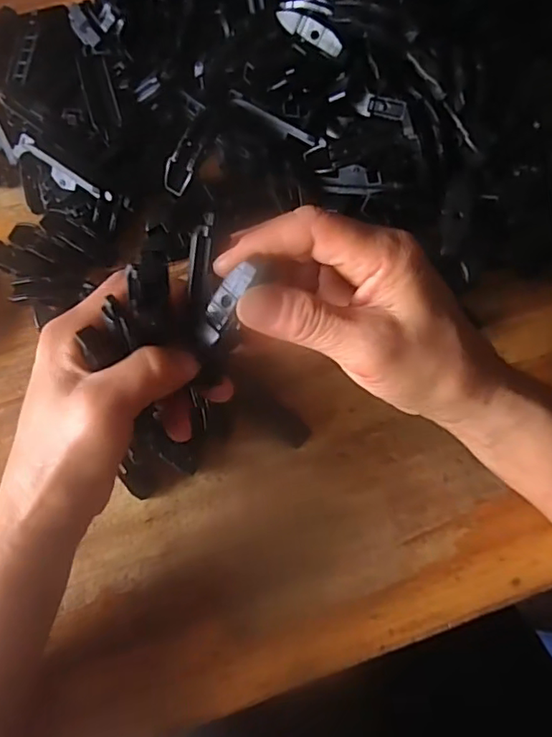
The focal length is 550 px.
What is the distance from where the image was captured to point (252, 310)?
22.3cm

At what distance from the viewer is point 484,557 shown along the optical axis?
12.28 inches

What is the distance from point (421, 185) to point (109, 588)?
0.950 feet

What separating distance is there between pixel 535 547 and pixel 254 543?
14.7 centimetres

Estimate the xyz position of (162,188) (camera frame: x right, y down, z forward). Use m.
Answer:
(-0.072, -0.114, 0.336)

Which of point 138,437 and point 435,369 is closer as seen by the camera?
point 435,369

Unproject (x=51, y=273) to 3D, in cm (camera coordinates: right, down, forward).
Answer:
(-13.8, -5.8, 32.1)

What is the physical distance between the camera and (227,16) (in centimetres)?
33.9

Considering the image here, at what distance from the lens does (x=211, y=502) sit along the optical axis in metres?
0.310

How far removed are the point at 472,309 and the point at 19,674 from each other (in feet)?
1.002

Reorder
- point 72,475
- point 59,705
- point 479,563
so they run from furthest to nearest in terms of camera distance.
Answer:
1. point 479,563
2. point 59,705
3. point 72,475

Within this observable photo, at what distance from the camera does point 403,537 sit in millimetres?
310

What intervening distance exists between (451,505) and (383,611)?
66mm

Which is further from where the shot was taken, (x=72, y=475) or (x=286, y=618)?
(x=286, y=618)

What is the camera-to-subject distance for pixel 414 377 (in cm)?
22.7

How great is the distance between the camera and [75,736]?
0.269 m

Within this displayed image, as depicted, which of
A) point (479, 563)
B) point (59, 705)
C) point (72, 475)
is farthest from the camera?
point (479, 563)

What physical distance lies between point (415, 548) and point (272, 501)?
78 mm

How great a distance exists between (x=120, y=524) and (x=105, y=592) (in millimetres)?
34

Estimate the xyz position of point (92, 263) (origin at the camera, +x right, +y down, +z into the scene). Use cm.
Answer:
(-11.4, -6.5, 32.7)

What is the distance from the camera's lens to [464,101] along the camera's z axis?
12.67 inches

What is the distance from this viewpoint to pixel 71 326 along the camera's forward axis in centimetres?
22.0

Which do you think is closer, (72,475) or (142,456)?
(72,475)
